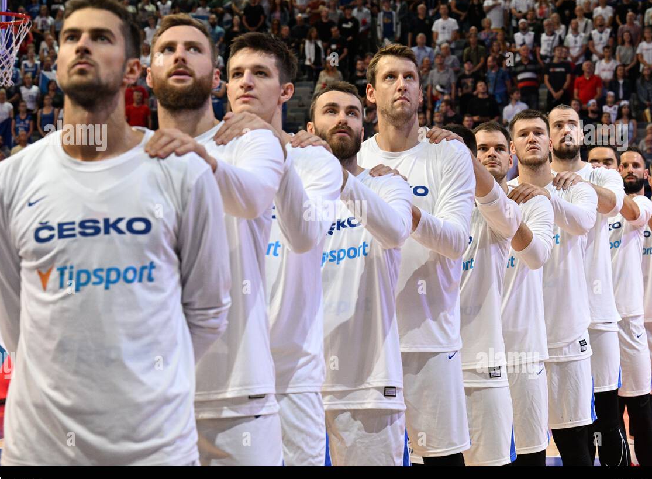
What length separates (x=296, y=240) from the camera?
3.54 meters

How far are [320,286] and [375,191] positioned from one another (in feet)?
2.39

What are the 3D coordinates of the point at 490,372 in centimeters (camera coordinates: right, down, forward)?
(93, 76, 500)

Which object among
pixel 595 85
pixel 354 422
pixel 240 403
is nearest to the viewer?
pixel 240 403

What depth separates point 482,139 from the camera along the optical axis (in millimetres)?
5759

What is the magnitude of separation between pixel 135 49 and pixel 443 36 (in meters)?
15.0

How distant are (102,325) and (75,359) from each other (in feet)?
0.42

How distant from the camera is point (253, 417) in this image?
322 cm

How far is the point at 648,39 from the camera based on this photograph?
602 inches

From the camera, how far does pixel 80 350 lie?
2600mm

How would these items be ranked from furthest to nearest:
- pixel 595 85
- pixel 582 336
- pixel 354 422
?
pixel 595 85 → pixel 582 336 → pixel 354 422

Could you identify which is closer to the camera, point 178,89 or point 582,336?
point 178,89

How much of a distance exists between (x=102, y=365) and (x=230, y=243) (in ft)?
2.86

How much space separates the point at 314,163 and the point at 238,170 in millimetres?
970

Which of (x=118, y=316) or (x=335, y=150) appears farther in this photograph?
(x=335, y=150)

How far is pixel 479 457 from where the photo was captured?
4914 mm

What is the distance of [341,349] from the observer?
13.9ft

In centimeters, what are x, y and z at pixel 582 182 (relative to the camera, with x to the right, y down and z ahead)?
(180, -40, 619)

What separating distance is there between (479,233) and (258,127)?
2280 mm

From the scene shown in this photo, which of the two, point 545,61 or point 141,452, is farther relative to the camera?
point 545,61

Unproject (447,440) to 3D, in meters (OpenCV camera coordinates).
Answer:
(0.62, 1.03, 4.51)

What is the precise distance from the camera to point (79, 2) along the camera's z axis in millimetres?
2832

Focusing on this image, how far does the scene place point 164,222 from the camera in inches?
106
